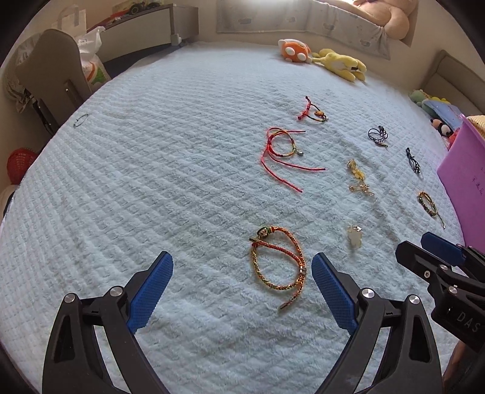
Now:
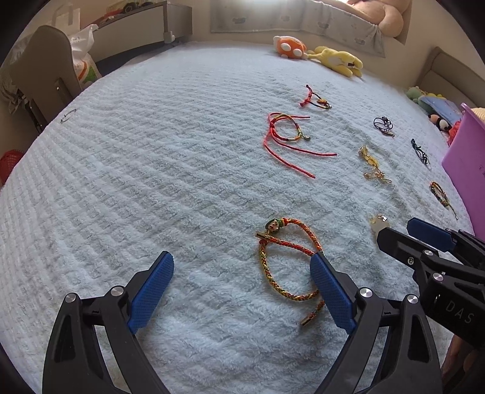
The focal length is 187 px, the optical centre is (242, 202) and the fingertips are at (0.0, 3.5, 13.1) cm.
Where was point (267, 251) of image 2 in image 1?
[257, 252]
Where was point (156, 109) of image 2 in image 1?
[166, 121]
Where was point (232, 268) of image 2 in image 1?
[230, 264]
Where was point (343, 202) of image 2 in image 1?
[325, 214]
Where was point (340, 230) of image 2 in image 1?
[319, 237]
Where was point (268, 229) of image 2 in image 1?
[259, 235]
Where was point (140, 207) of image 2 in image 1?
[158, 214]
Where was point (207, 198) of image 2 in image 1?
[212, 209]
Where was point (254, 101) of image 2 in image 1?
[255, 114]
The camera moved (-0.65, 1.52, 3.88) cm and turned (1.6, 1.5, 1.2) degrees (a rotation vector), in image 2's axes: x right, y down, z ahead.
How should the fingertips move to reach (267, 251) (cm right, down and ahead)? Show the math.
Match in image 1: (257, 252)
Lens distortion: small
With the camera's turn undone = (257, 252) rotated by (-1.6, -1.5, -1.2) degrees = (253, 257)
Parallax in x = 253 - 267 = -14 px
Pixels from centre = 253 - 242 = 11 px
Depth = (focal length * move right - pixels from centre * move ahead) / parallax = (187 * (-0.65) - 11 * 3.88) / (-14) = (-121.55 - 42.68) / (-14) = -164.23 / (-14) = 11.7 cm
Right of the camera = (x - centre x) * depth / focal length = (267 - 242) * 11.7 / 187 = 1.6 cm
Down from the camera = (y - centre y) * depth / focal length = (251 - 202) * 11.7 / 187 = 3.1 cm
From the fingertips = (right, down, depth) - fingertips = (1.6, 3.1, 11.7) - (0.0, 3.5, 13.1) = (1.6, -0.4, -1.4) cm
If I closed now, would that point be between the fingertips? yes
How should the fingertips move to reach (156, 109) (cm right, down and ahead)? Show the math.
Match in image 1: (166, 121)
Lens distortion: too large to triangulate
Estimated depth ~ 23.2 cm
Right of the camera ~ -13.0 cm
Down from the camera ~ -14.1 cm
From the fingertips = (right, down, depth) - fingertips = (-13.0, -14.1, 23.2) - (0.0, 3.5, 13.1) = (-13.0, -17.6, 10.1) cm
If I closed now, would that point be between the fingertips? no
